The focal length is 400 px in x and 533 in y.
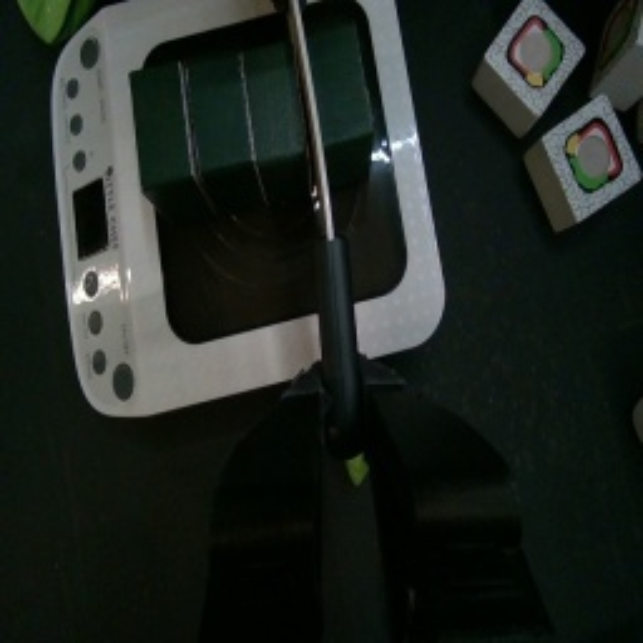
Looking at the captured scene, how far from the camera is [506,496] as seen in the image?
72mm

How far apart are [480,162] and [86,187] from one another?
0.211 meters

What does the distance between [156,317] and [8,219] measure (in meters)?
0.124

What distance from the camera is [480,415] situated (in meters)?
0.213

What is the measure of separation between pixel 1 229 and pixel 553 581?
34.3 centimetres

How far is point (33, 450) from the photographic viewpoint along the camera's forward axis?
21.8cm

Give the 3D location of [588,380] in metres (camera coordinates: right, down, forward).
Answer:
(0.146, 0.025, 0.215)

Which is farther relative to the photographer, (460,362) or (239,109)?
(460,362)

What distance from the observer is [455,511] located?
0.071m

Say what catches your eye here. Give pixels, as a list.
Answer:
- rod (317, 139)

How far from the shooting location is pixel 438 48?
233mm

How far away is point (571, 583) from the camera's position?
0.204 metres

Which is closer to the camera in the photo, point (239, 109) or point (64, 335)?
point (239, 109)

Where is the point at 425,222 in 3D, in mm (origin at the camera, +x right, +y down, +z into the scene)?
(50, -36, 194)

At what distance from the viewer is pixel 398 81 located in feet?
0.662

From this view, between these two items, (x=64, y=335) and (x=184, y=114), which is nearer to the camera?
(x=184, y=114)

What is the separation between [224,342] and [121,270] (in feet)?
0.187

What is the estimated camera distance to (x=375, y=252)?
198 mm
